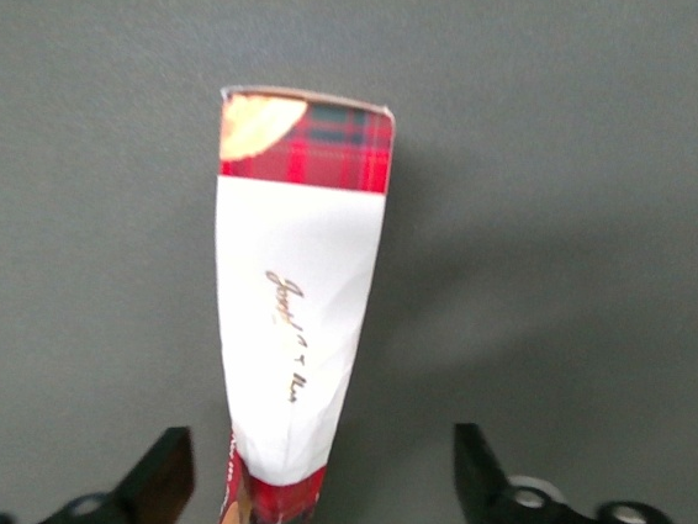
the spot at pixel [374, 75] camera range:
7.2 inches
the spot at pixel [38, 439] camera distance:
8.5 inches
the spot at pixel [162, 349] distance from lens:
8.1 inches
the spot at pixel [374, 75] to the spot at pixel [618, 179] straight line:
4.2 inches
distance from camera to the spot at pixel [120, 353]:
8.1 inches
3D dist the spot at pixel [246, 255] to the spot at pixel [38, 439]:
7.0 inches
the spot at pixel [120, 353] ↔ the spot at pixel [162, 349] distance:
0.7 inches
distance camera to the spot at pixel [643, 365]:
8.1 inches
